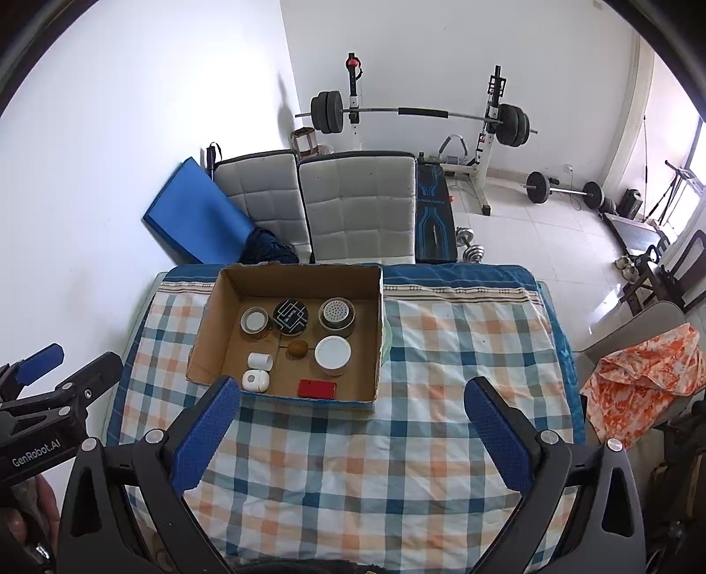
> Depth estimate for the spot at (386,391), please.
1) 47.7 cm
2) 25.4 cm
1
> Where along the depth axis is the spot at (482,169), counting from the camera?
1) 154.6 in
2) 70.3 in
2
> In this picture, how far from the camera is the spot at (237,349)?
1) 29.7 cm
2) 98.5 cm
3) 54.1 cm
3
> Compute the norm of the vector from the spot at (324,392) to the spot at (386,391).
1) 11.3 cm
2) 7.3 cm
1
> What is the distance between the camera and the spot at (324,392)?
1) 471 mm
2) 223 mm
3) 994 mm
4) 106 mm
1
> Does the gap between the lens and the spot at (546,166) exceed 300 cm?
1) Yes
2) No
2
